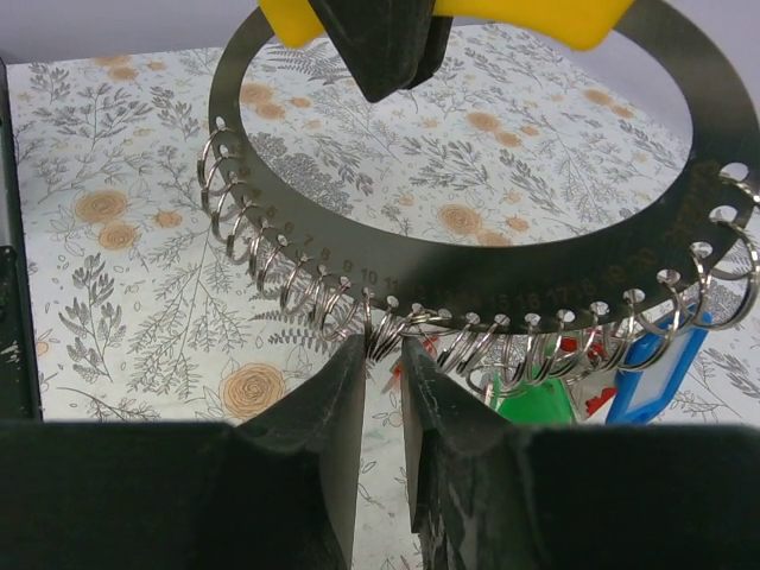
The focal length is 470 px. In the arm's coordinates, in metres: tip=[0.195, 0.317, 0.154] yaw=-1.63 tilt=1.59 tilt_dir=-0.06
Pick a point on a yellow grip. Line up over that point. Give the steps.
Yellow grip: pixel (578, 24)
Going straight down, the gripper lands at: (382, 348)
Offset right in the picture ≈ 0.024 m
Offset up in the picture ≈ 0.004 m
Picture right, in the arm's axes = (cos(yaw), sin(yaw)) = (cos(-1.63), sin(-1.63)) = (-0.059, -0.998)
Picture up, in the arm's axes = (-sin(yaw), cos(yaw)) = (0.998, -0.059)
Move = offset right · picture right + offset up · picture up = 0.024 · (-0.059, -0.998) + 0.004 · (0.998, -0.059) = (0.003, -0.024) m
New position = tip + move = (0.195, 0.317) + (0.003, -0.024) = (0.198, 0.293) m
Distance to move = √(0.003² + (-0.024)²) = 0.024 m
Lined up to begin with (within 0.02 m)? 0.024 ≥ 0.02, so no
